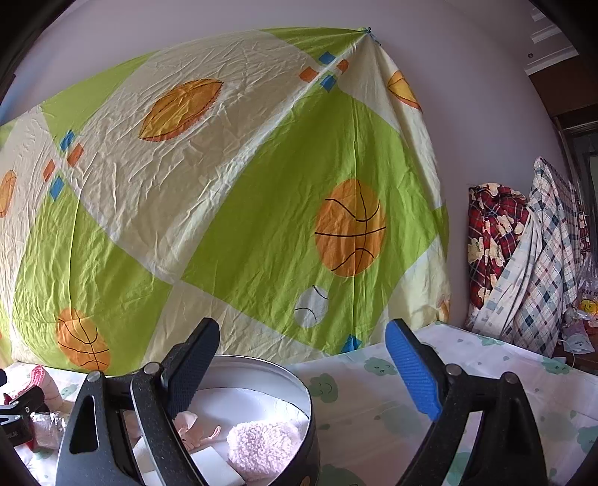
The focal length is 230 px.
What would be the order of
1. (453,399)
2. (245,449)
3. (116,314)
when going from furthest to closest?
1. (116,314)
2. (245,449)
3. (453,399)

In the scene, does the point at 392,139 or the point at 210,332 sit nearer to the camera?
the point at 210,332

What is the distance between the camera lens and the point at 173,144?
0.954 feet

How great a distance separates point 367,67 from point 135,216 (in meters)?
0.557

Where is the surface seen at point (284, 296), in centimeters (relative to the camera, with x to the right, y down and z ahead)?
(-2.8, 6.4, 37.1)

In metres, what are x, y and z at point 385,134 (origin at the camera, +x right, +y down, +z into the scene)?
(0.165, -0.242, 0.383)

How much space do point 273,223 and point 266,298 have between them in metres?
0.121

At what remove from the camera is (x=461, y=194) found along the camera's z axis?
18.41 inches

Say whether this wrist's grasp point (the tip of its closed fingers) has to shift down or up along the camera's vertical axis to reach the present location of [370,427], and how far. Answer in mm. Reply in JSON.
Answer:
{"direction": "down", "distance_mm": 152}

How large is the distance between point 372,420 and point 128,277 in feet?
1.292

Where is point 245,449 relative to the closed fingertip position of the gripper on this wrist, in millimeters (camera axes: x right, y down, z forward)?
(-51, 135, 17)

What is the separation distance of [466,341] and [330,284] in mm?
276

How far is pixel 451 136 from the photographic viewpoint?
45.3 cm

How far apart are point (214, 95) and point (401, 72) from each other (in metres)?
0.464

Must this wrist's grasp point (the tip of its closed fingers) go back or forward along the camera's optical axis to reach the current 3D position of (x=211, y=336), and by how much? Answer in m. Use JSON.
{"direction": "back", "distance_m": 0.033}

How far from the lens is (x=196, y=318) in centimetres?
34.0

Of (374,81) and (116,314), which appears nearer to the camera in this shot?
(116,314)

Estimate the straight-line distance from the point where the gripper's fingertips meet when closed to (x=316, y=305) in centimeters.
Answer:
25.4

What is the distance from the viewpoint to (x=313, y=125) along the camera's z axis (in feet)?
1.164

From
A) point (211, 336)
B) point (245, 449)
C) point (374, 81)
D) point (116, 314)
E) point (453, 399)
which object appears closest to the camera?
point (453, 399)

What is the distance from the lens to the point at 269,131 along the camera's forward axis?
0.329 meters

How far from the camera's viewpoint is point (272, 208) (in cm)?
35.9

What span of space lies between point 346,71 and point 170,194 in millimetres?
425

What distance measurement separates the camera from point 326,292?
1.247ft

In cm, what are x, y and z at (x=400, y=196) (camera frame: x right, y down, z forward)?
(18.6, -11.4, 39.3)

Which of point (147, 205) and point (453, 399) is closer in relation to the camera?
point (453, 399)

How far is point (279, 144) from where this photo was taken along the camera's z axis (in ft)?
1.096
